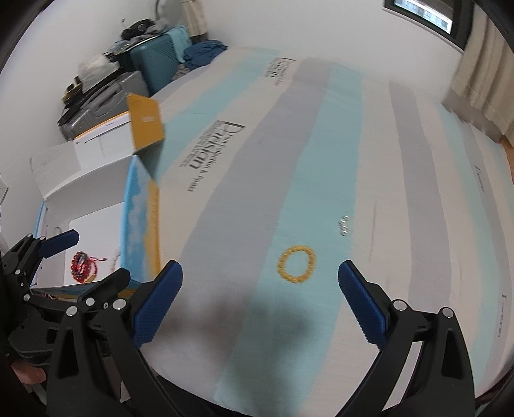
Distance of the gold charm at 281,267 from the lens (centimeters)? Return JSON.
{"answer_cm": 32.3}
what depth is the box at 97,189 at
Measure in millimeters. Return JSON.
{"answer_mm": 329}
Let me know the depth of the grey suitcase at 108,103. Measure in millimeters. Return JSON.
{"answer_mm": 559}
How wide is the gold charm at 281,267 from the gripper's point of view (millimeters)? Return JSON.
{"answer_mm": 61}
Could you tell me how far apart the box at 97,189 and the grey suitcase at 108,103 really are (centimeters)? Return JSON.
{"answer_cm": 54.6}
